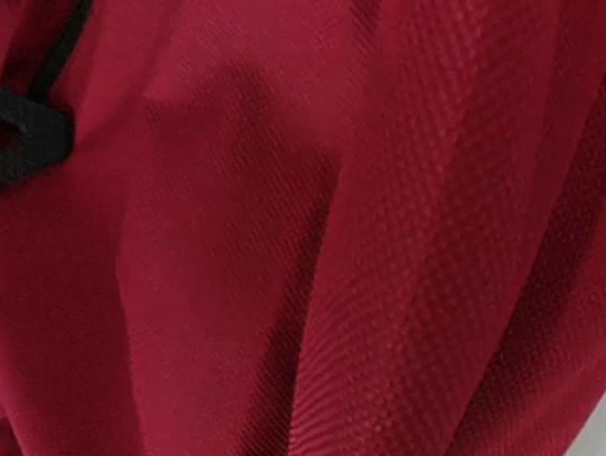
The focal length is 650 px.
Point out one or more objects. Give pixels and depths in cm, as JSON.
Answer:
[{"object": "fabric", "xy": [394, 223], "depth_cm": 7.7}]

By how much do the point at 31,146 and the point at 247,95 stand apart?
0.101 meters

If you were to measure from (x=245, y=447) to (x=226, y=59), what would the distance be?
0.083 metres

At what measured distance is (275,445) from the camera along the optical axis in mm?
121

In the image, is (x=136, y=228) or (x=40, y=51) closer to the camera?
(x=136, y=228)

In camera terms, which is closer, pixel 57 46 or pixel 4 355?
pixel 4 355

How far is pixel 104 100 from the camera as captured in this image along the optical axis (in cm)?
19.8

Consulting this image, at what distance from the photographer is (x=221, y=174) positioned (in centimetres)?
14.2

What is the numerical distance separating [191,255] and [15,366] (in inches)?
3.65

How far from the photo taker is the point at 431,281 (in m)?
0.076

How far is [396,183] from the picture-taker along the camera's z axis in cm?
7.7

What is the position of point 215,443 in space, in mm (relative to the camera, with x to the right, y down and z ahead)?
(-19, 45, 132)

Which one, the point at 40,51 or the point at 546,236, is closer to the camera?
the point at 546,236

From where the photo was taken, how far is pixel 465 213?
0.074 m

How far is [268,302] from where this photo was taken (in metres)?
0.129

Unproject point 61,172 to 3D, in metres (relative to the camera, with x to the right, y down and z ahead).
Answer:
(-0.081, -0.018, 0.206)

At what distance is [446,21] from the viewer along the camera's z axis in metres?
0.072

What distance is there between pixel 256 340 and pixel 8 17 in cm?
21.4
